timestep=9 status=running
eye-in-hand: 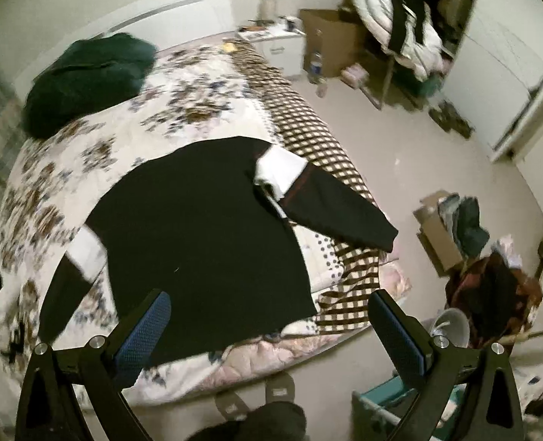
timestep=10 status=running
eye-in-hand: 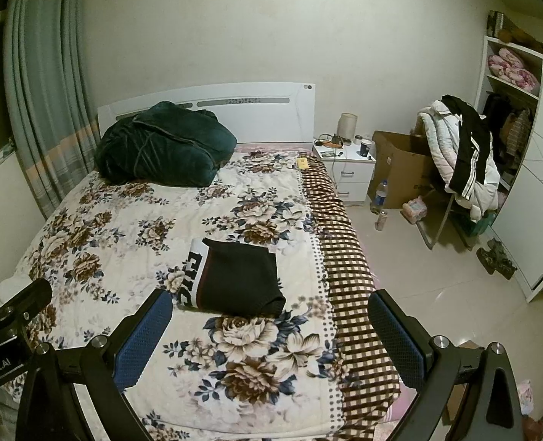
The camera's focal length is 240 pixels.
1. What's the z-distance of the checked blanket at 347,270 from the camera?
78.0 cm
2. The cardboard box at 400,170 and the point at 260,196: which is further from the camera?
the cardboard box at 400,170
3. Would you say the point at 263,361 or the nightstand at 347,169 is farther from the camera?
the nightstand at 347,169
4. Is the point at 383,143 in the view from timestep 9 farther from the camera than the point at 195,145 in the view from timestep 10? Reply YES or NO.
YES
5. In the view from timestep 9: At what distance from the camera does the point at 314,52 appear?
142.9 cm
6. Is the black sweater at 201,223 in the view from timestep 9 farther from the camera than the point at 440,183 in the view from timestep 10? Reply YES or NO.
NO
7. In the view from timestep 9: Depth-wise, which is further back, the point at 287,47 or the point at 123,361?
the point at 287,47
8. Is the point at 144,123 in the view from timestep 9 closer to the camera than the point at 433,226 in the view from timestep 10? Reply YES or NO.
YES
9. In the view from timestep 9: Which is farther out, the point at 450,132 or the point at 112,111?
the point at 450,132
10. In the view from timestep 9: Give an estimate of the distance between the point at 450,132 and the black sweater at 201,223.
198.8 cm
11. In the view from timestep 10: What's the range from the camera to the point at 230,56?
132.7 cm
